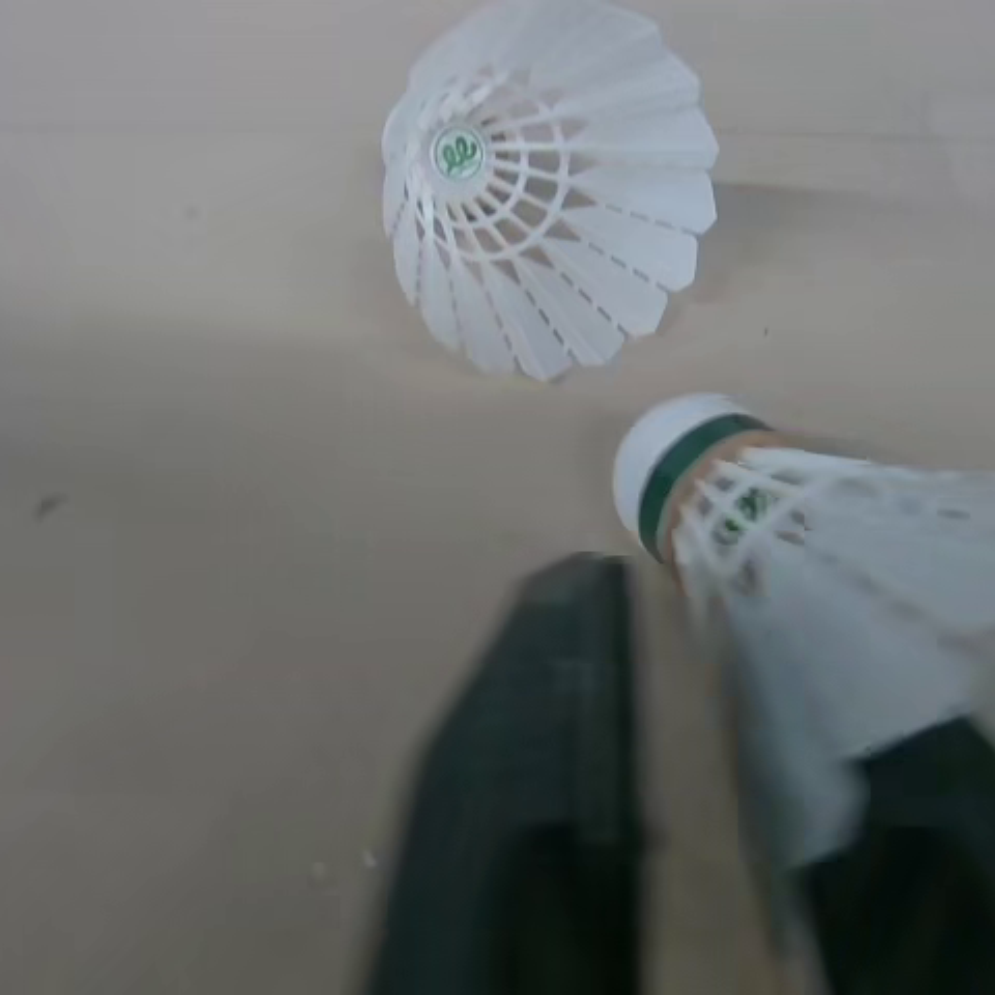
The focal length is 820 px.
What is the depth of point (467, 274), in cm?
15.3
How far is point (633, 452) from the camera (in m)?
0.116
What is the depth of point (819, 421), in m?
0.141
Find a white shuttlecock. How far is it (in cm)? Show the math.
Position in the image: (552, 144)
Edge pixels: (384, 189), (712, 189)
Apparent size = 712 - 384 = 328 px
Real size ~ 6.4 cm
Distance from the camera = focal length * real size / apparent size = 820 * 6.4 / 328 = 16.0 cm
